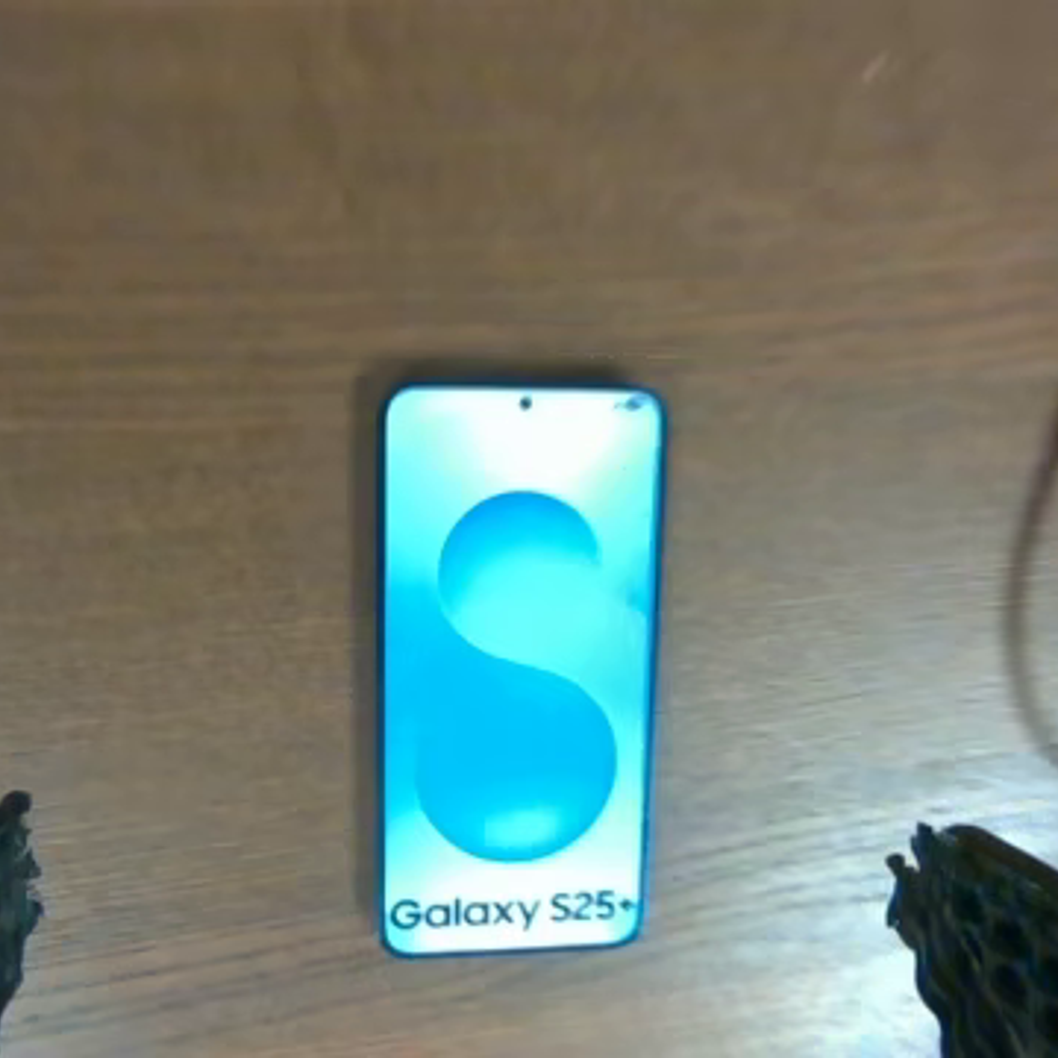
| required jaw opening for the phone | 7.3 cm |
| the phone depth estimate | 24.8 cm |
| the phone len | 15.4 cm |
